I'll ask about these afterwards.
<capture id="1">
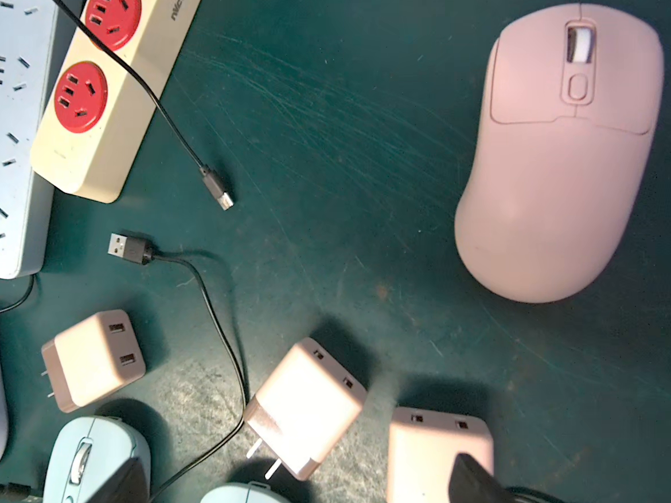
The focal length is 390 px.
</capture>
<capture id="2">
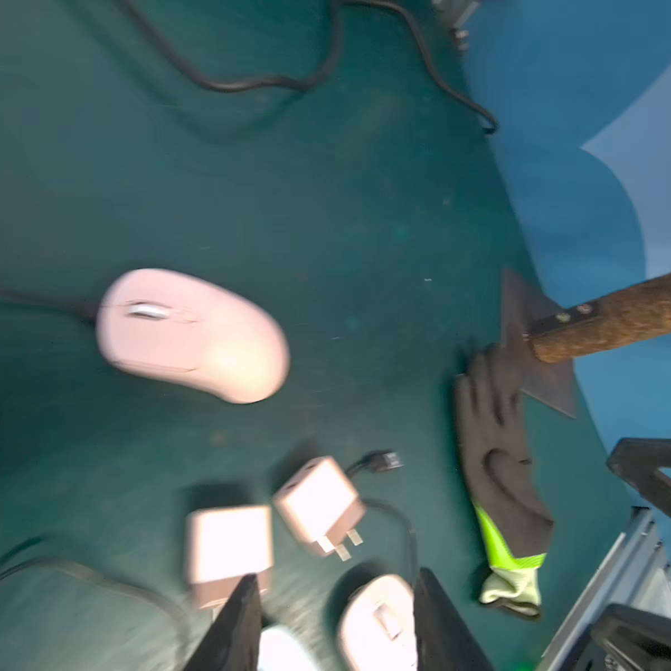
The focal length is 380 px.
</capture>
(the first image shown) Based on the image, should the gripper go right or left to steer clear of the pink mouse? Left.
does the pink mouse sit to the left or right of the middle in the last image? Left.
